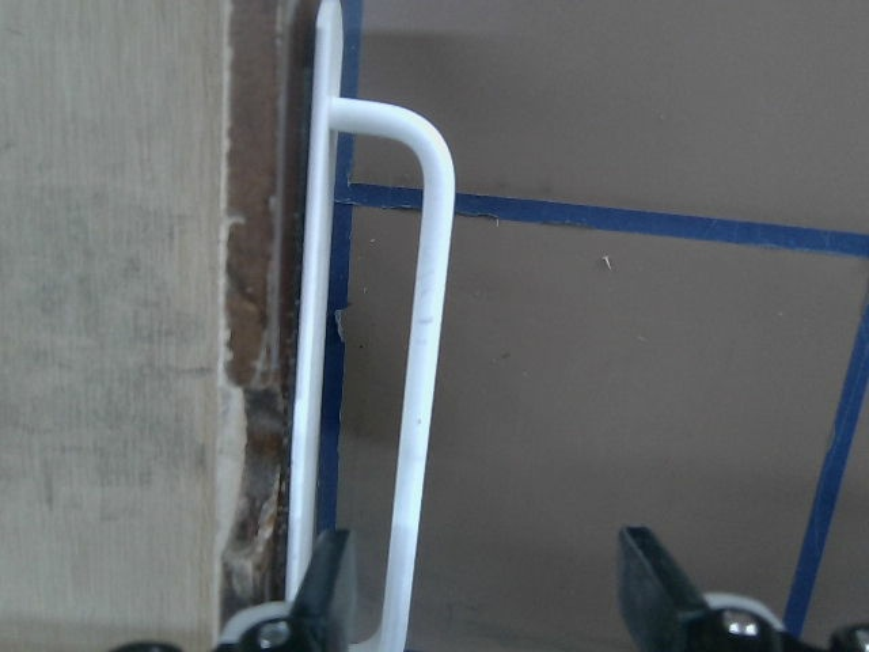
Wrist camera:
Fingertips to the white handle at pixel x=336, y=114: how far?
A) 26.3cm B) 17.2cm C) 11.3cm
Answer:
C
